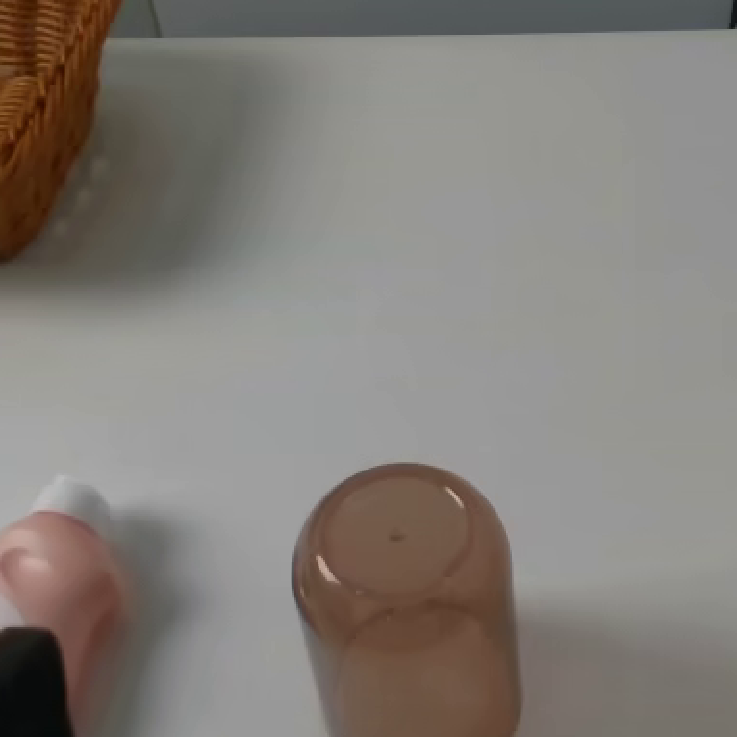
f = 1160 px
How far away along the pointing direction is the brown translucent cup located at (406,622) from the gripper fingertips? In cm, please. Around 16.1 cm.
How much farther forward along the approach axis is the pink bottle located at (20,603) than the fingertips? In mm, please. Around 221 mm.
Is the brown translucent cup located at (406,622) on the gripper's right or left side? Left.
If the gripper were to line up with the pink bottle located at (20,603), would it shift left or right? Left.
